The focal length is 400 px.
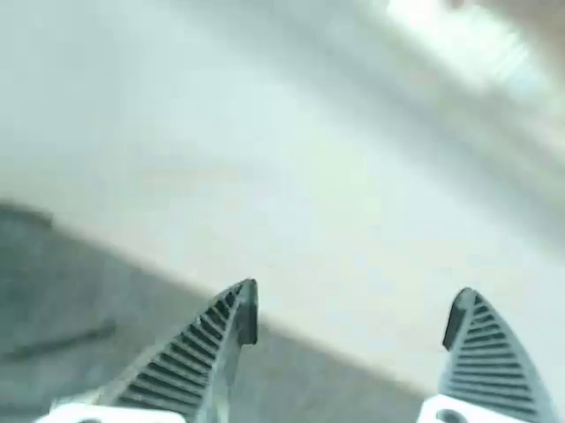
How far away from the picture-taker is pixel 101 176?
30.3cm

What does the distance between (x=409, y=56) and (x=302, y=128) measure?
0.243ft

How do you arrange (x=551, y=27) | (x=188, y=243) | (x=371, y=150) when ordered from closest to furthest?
(x=551, y=27) < (x=371, y=150) < (x=188, y=243)

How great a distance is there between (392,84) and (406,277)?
166 millimetres

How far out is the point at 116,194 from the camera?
0.313 metres

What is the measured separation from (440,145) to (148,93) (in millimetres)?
184

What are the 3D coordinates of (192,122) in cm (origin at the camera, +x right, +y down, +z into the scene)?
(-6.5, -5.9, 26.0)

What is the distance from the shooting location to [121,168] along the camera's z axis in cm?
29.5

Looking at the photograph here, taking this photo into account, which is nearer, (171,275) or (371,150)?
(371,150)

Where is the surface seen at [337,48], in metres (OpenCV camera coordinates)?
(0.024, -0.087, 0.212)

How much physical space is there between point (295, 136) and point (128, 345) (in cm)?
20.6

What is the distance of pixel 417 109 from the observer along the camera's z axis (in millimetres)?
229

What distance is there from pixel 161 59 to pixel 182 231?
0.470 ft

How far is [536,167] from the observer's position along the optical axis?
0.785ft

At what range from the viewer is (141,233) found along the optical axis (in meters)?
0.340

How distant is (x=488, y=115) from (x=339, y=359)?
282 mm

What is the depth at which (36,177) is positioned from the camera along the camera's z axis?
31.2 centimetres

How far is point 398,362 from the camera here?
41.0 cm

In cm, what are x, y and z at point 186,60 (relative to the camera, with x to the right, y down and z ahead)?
(-6.2, -8.9, 23.3)

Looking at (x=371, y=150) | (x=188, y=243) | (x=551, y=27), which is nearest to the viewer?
(x=551, y=27)

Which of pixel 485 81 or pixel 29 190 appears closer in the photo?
pixel 485 81

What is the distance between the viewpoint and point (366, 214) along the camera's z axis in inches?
11.34
